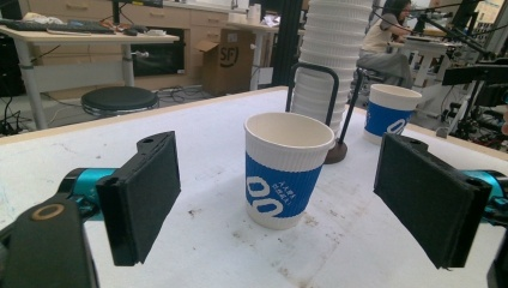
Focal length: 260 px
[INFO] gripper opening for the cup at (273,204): 63 millimetres
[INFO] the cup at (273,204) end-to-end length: 108 millimetres
